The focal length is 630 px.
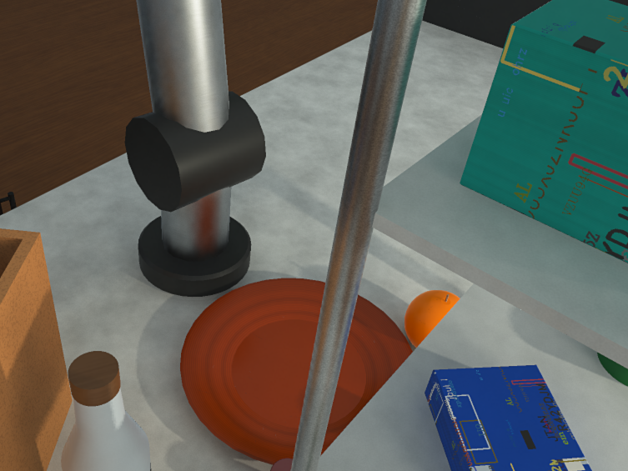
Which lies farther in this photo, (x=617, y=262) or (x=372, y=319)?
(x=372, y=319)

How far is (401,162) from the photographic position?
1071mm

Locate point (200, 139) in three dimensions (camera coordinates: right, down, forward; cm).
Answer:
(-11.9, -10.0, 65.8)

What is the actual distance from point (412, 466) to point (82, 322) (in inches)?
18.18

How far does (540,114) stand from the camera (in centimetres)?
23.4

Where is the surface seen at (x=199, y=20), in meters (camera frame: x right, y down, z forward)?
(-0.110, -0.208, 0.607)

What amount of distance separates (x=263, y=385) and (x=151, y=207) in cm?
34.3

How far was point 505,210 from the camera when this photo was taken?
0.259 metres

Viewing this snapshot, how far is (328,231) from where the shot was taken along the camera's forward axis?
2.954ft

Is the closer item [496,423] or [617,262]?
[617,262]

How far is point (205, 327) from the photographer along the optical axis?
712mm

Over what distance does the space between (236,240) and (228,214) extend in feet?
0.160

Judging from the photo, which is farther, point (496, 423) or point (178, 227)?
point (178, 227)

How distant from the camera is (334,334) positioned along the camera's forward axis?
287mm

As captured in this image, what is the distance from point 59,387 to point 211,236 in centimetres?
24.2

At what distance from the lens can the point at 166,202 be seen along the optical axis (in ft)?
2.259

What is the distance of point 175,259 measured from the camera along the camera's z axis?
76.5 centimetres
